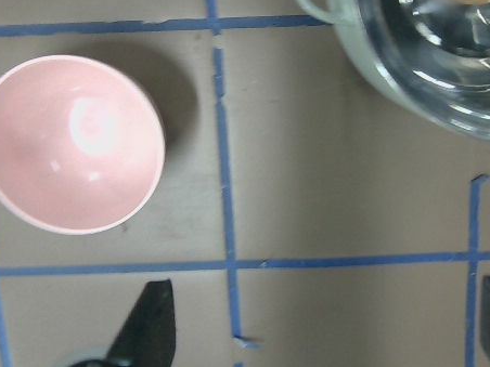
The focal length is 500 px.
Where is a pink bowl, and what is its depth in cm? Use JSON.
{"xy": [68, 132], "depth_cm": 45.9}
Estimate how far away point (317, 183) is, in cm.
47.9
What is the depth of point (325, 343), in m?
0.513
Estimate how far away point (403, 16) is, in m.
0.390
